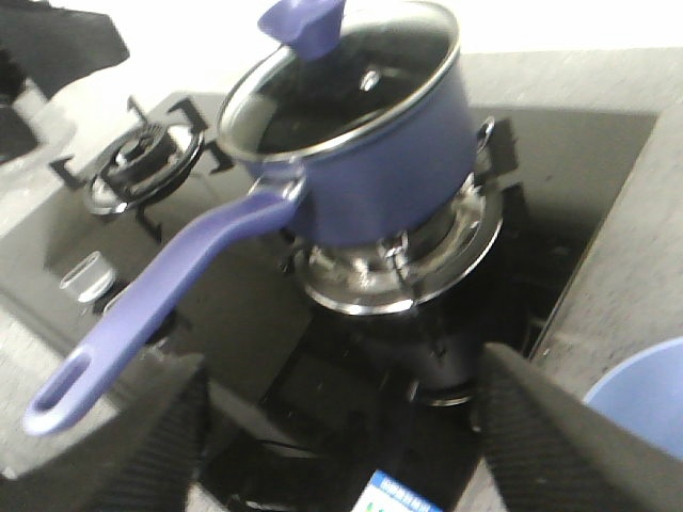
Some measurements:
the surface at [378, 192] depth:
31.1 centimetres
straight-line distance the surface at [459, 174] to the surface at [446, 105]:
5.2 centimetres
nearer to lens (the surface at [225, 381] / the surface at [446, 105]):
the surface at [446, 105]
the surface at [443, 420] depth:
31.4 centimetres
the surface at [185, 72] distance from viewpoint:
95.4 centimetres
